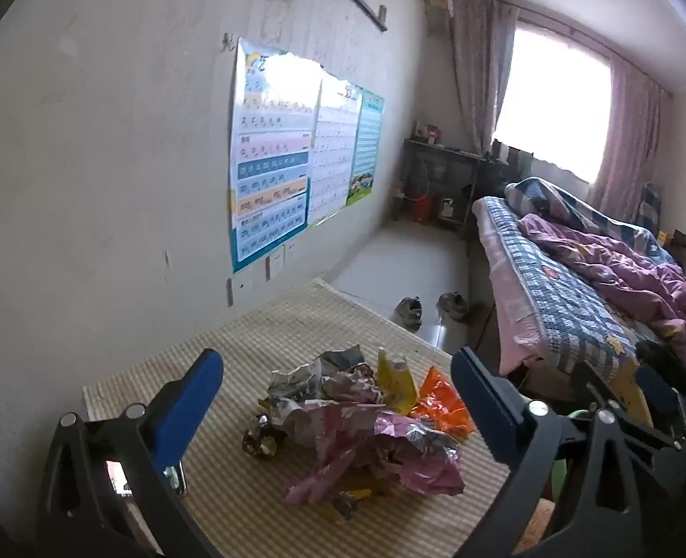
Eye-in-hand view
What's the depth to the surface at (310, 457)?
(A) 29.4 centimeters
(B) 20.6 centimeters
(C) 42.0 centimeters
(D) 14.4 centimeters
A
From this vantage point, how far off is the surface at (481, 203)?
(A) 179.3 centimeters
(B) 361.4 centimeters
A
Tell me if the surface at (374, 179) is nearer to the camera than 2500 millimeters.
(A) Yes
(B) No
A
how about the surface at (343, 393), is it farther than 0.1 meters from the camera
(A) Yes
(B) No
A
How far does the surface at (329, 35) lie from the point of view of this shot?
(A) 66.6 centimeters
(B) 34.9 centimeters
A
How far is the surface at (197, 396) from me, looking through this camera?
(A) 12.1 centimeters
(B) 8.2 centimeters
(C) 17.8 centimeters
B
